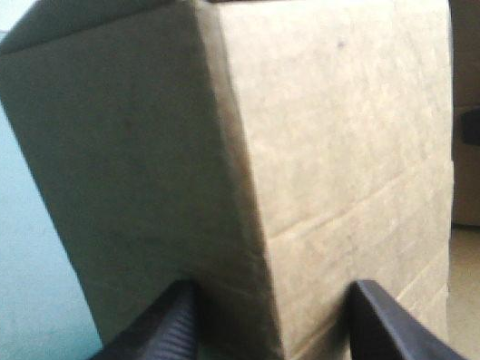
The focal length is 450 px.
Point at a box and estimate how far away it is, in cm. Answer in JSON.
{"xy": [249, 149], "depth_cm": 8.6}
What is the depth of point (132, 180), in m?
0.112
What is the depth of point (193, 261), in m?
0.108
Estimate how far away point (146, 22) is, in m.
0.087
